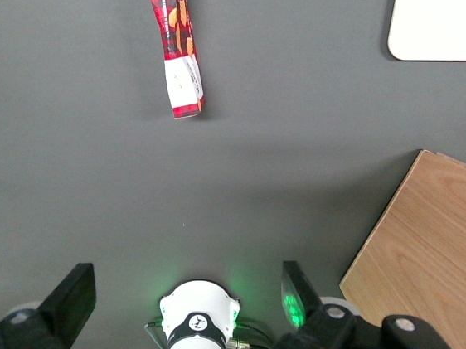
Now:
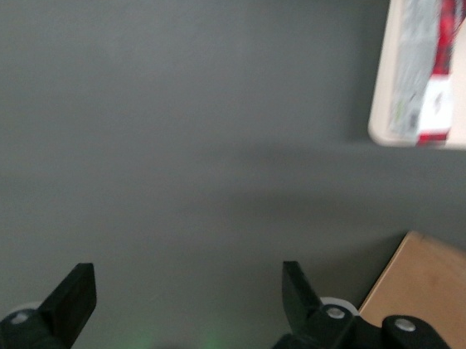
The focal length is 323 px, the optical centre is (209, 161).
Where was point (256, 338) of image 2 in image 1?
[279, 262]
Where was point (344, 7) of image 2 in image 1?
out of view
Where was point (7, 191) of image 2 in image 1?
[38, 128]
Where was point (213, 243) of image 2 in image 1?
[238, 170]
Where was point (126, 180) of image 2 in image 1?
[153, 111]
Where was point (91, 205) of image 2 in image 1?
[120, 138]
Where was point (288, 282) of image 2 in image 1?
on the gripper
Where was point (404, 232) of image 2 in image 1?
[416, 151]
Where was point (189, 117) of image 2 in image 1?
[213, 44]
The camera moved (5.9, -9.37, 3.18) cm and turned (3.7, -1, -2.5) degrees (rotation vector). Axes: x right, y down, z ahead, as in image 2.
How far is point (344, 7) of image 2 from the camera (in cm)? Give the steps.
Same point in image 1: out of view, so can't triangulate
Depth by eye ~ 48.9 cm
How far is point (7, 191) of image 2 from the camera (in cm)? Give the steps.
Same point in image 1: (38, 128)
Lens distortion: small
Without the rotation = (38, 128) rotated by (-3.7, 1, 2.5) degrees = (47, 142)
Disparity in y = 142 - 191 = -49 px
Pixels from centre = 142 - 161 = -19 px
Depth = (focal length * move down - pixels from centre * move ahead) / disparity = (323 * (-9.37) - (-19) * 3.18) / (-49) = (-3026.51 - (-60.42)) / (-49) = -2966.09 / (-49) = 60.5 cm
